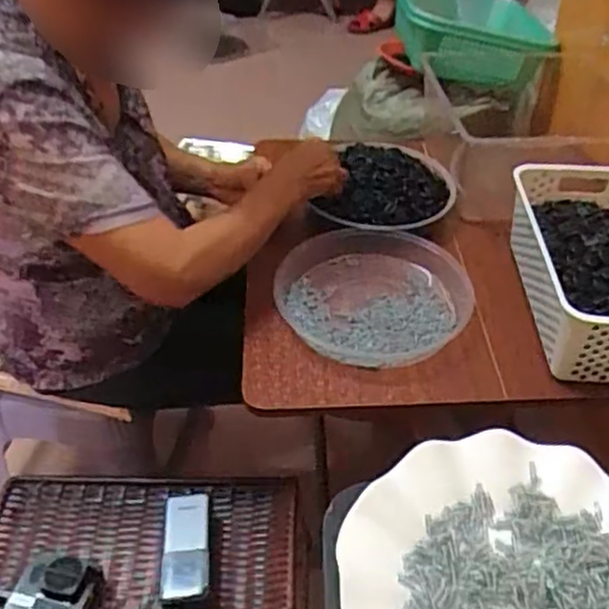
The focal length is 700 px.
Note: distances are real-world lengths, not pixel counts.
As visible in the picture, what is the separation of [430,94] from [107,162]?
2.741 ft

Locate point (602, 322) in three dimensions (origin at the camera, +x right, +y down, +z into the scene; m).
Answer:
(0.304, 0.018, 0.687)

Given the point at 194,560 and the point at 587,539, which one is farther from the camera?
the point at 194,560

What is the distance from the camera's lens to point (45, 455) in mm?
1119

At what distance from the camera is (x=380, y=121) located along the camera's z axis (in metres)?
1.441

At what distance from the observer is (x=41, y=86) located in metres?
0.729

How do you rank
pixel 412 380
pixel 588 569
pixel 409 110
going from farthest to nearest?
pixel 409 110 → pixel 412 380 → pixel 588 569

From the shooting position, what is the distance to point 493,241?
98.3 cm

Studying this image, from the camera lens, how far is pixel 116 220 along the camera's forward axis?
2.448ft

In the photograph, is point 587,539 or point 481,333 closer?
point 587,539

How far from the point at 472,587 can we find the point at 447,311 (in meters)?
0.523

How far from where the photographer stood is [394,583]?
0.363 m

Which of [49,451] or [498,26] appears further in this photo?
[498,26]

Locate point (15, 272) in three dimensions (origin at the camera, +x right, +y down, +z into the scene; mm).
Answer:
(-346, -39, 881)

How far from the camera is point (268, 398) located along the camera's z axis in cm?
75.6

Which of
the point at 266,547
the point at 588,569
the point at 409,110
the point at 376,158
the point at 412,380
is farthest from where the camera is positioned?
the point at 409,110

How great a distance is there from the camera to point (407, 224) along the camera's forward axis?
94.3 cm

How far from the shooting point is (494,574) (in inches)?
14.47

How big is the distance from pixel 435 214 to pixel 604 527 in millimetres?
609

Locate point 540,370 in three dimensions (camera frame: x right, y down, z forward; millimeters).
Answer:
(275, 77, 791)

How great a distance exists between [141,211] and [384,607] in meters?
0.517

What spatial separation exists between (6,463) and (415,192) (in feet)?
2.473

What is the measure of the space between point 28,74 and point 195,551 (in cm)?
53.9
